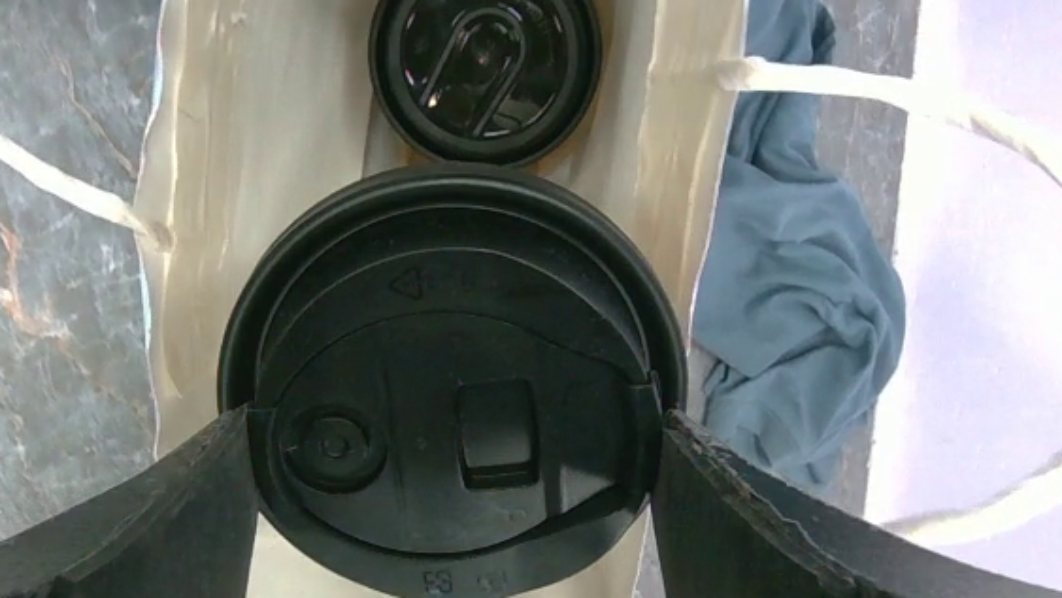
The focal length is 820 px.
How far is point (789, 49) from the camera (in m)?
0.536
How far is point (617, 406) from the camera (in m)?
0.142
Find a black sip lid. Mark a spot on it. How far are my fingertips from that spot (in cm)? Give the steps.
Where the fingertips would meet: pixel (456, 428), depth: about 15.0 cm
Black sip lid: pixel (455, 363), depth: about 14.0 cm
Ahead = object depth - fingertip depth = 14.0 - 15.0 = -1.0 cm
Right of the fingertips: about 0.0 cm
Down from the fingertips: about -1.2 cm
Total distance = sqrt(ahead^2 + right^2 + down^2) = sqrt((-1.0)^2 + 0.0^2 + (-1.2)^2) = 1.6 cm
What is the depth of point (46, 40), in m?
0.350
